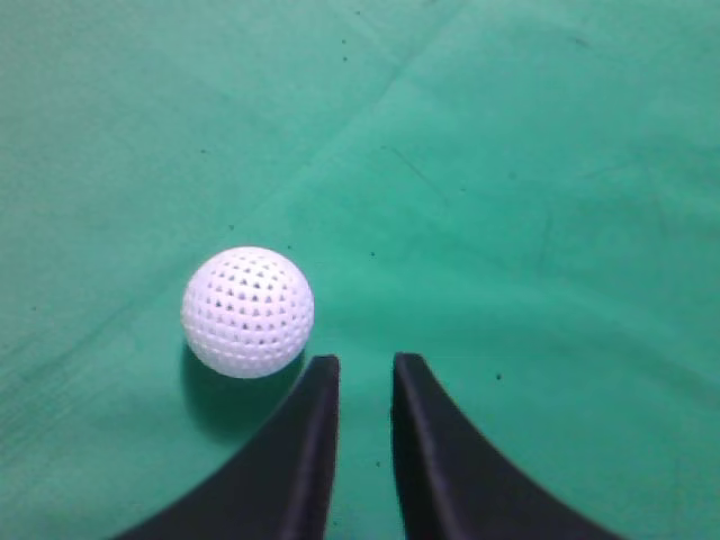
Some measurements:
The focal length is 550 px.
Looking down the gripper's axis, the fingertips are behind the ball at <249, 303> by 38 mm.
